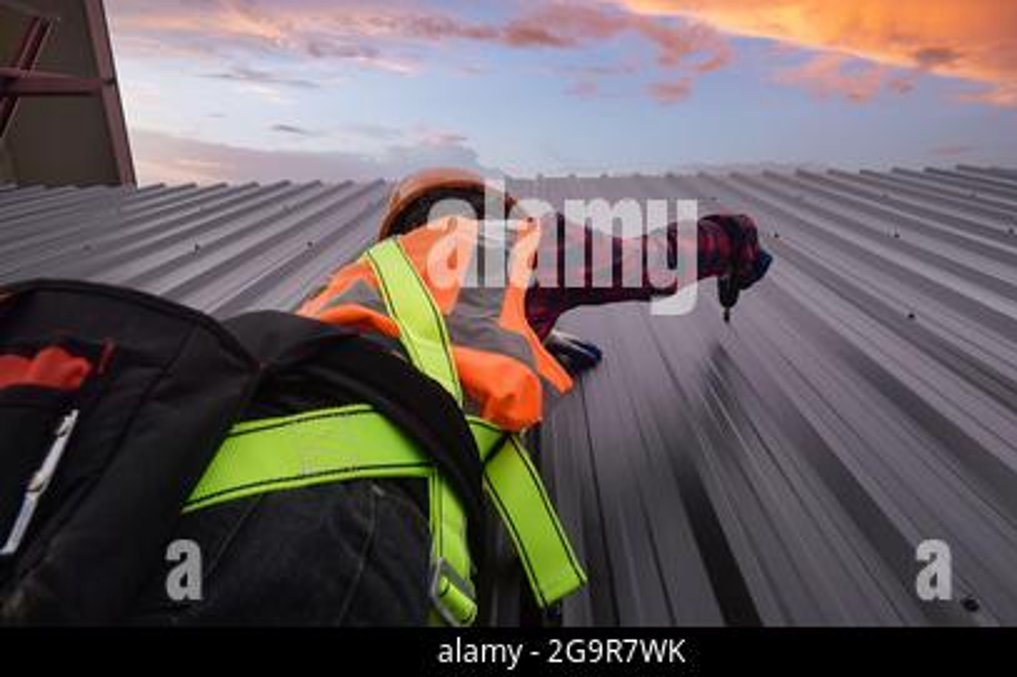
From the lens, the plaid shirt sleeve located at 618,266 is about 1.40 m away.
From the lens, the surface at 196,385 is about 0.76 m away.
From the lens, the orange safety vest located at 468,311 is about 1.12 m away.
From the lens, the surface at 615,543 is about 1.04 m away.
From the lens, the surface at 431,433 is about 0.81 m away.
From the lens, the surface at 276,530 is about 0.71 m away.
